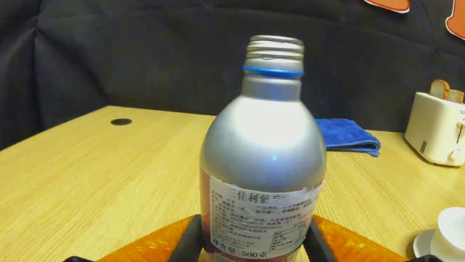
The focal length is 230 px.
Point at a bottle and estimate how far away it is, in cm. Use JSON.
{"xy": [262, 169], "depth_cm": 8.8}
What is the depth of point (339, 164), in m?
0.42
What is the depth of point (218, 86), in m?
0.59
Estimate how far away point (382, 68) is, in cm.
54.0
